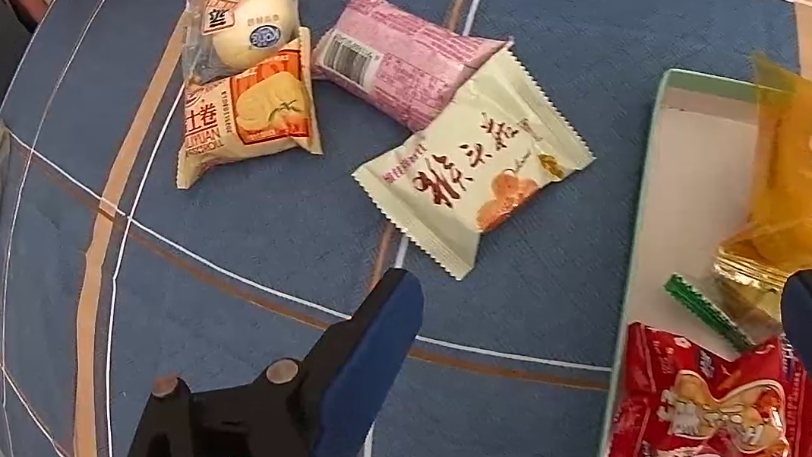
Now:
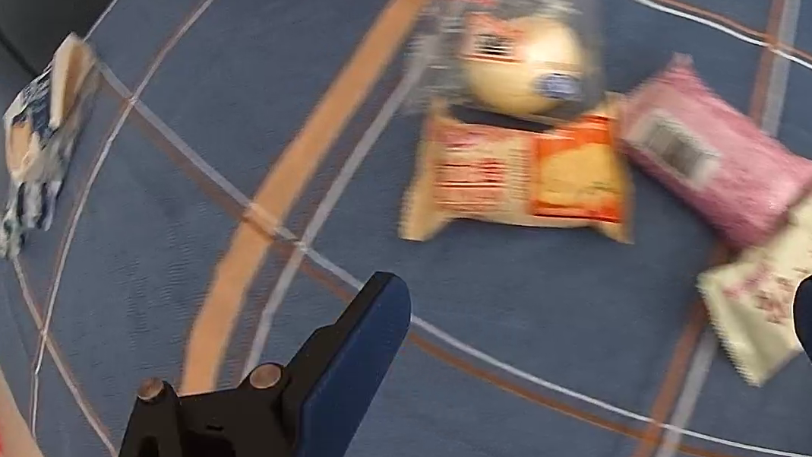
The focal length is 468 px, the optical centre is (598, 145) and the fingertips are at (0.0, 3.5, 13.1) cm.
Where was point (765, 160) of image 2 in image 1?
[423, 47]
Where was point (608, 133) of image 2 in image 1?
[287, 62]
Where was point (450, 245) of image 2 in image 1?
[212, 187]
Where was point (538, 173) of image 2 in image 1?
[237, 107]
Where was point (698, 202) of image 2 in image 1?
[378, 103]
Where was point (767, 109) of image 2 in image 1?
[468, 6]
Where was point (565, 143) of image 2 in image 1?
[254, 78]
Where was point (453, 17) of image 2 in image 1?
[199, 5]
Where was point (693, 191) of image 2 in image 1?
[368, 93]
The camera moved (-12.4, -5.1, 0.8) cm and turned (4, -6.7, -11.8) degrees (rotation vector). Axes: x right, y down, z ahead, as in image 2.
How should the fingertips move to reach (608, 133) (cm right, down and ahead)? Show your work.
In image 1: (287, 62)
Lens distortion: too large to triangulate
Depth by eye ≈ 20.5 cm
Right of the camera = (x - centre x) · depth / focal length = (608 - 598) · 20.5 / 468 = 0.4 cm
Down from the camera = (y - centre y) · depth / focal length = (133 - 145) · 20.5 / 468 = -0.5 cm
Offset = (right, down, depth) - fingertips = (0.4, -0.5, 20.5) - (0.0, 3.5, 13.1) = (0.4, -4.0, 7.4) cm
Between the fingers? no
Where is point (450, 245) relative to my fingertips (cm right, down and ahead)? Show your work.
In image 1: (212, 187)
Lens distortion: too large to triangulate
Depth by eye ≈ 20.9 cm
Right of the camera ≈ -6.9 cm
Down from the camera ≈ 4.7 cm
Offset = (right, down, depth) - fingertips = (-6.9, 4.7, 20.9) - (0.0, 3.5, 13.1) = (-6.9, 1.2, 7.8) cm
Between the fingers? no
